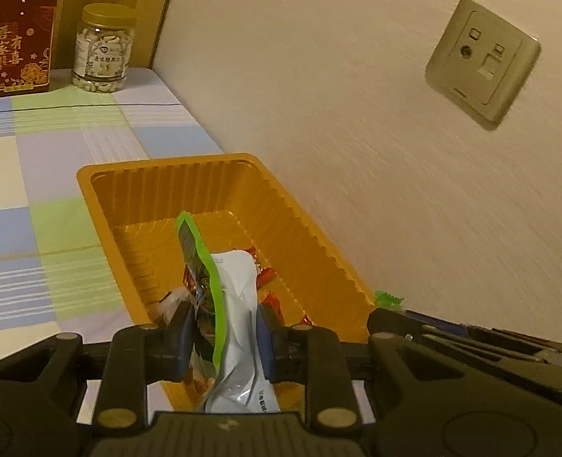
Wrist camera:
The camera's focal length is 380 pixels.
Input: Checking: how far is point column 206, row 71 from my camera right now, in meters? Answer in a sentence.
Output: Along the camera's viewing axis, point column 206, row 71 is 0.56 meters out.
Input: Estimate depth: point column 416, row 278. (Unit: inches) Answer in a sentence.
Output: The range from the camera to point column 416, row 278 is 14 inches.
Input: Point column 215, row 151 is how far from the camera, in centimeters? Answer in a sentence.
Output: The z-distance from the camera to point column 215, row 151 is 55 centimeters.
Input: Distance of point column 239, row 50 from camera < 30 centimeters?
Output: no
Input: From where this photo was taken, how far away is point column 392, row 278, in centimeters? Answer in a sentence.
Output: The distance between the lens and point column 392, row 278 is 39 centimeters.
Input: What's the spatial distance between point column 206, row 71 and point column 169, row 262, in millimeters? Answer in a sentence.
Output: In the real scene, point column 206, row 71 and point column 169, row 262 are separated by 344 millimeters, point to point.
